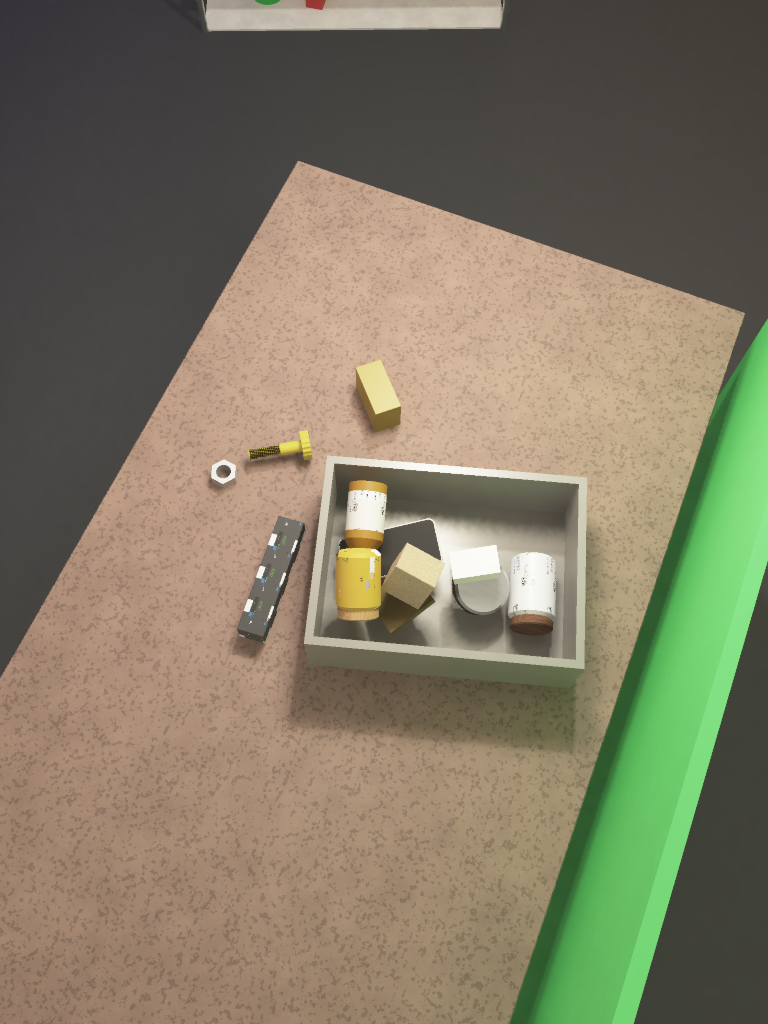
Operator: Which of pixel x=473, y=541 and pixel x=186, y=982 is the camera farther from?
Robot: Pixel x=473, y=541 lies farther out.
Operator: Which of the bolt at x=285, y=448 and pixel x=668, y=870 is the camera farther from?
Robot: The bolt at x=285, y=448 lies farther out.
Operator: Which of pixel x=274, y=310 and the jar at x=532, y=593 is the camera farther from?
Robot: Pixel x=274, y=310 lies farther out.
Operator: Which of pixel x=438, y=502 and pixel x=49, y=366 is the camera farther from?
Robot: Pixel x=49, y=366 lies farther out.
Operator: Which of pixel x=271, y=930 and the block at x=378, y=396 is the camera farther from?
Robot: The block at x=378, y=396 lies farther out.
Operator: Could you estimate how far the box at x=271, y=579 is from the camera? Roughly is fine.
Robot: Somewhere near 1.6 metres.
